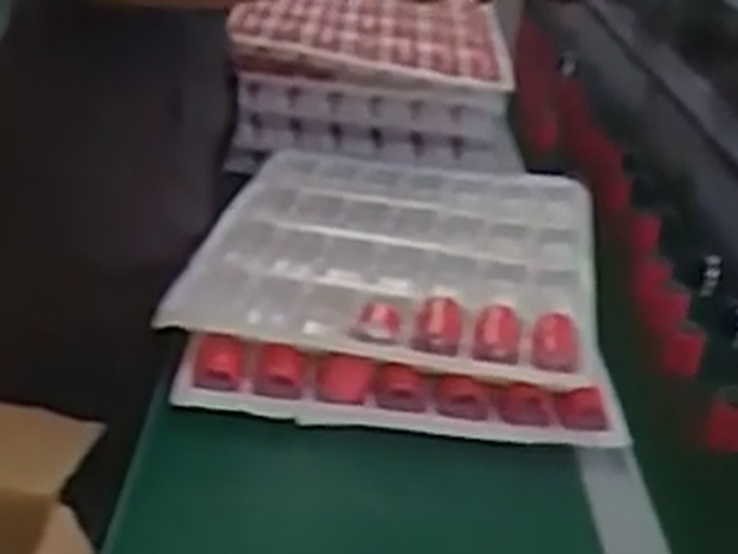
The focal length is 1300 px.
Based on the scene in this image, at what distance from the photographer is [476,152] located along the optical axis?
1373 millimetres

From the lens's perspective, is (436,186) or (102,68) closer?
(102,68)

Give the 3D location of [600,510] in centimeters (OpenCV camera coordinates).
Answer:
(15.8, 15.9, 89.2)

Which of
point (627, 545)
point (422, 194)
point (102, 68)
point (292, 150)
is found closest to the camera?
point (627, 545)

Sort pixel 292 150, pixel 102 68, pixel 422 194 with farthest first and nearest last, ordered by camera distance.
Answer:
pixel 292 150
pixel 422 194
pixel 102 68

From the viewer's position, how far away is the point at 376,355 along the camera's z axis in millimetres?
928

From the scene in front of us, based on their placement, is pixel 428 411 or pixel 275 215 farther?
pixel 275 215

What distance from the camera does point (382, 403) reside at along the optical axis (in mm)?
915

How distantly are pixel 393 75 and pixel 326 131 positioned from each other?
0.316ft

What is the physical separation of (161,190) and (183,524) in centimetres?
41.1

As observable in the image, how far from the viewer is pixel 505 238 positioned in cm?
118.1

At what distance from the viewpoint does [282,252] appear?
108.8 centimetres

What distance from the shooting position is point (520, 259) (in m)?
1.10

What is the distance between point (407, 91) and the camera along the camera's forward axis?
1.35 meters

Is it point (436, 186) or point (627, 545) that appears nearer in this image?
point (627, 545)

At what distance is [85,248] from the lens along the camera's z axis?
1.09 metres

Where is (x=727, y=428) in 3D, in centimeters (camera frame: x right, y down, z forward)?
(26.5, 11.2, 97.2)

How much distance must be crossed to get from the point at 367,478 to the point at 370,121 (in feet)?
1.85

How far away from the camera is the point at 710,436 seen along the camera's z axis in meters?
0.97

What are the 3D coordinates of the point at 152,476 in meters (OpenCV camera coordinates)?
(-0.153, 0.141, 0.918)

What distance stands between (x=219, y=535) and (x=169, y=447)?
8.4 cm

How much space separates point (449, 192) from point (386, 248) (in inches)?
6.43

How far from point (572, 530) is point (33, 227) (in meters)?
0.53
